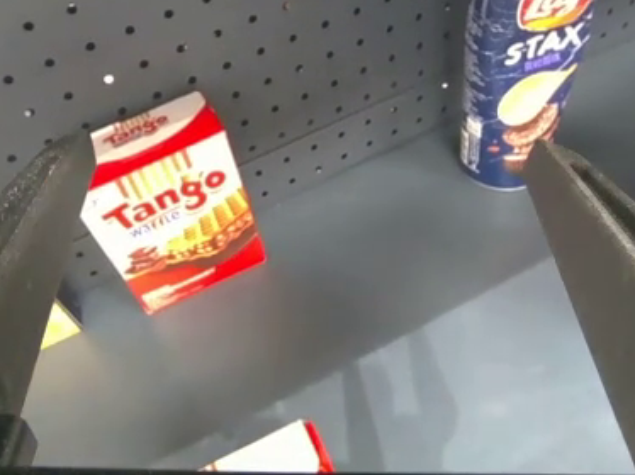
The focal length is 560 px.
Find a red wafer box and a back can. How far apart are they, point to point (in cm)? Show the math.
Red wafer box: at (175, 201), depth ≈ 35.6 cm
Back can: at (537, 36), depth ≈ 34.7 cm
Difference across the image ≈ 25.0 cm
Depth difference = 35.6 - 34.7 = 0.9 cm
Straight-line distance = √(difference across the image² + depth difference²) = √(25.0² + 0.9²) = 25.0 cm
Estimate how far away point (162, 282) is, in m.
0.404
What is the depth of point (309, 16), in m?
0.378
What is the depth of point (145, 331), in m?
0.412
